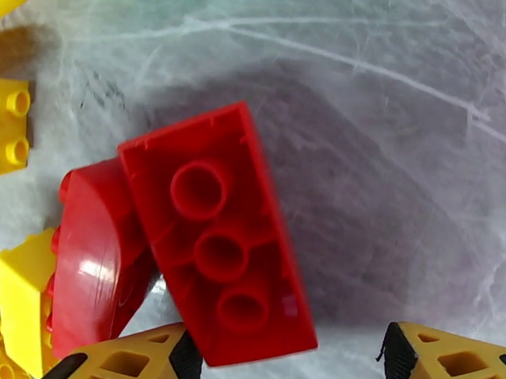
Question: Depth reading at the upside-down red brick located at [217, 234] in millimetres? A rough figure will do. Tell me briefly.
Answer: 74 mm.

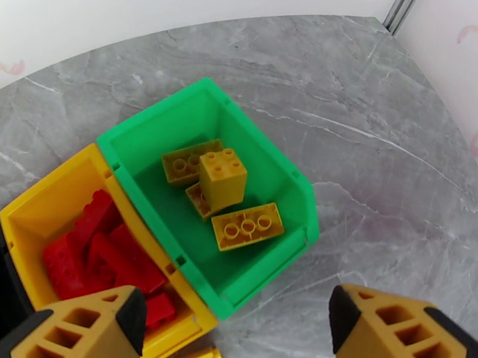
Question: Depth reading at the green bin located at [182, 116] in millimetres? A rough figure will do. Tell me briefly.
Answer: 258 mm.

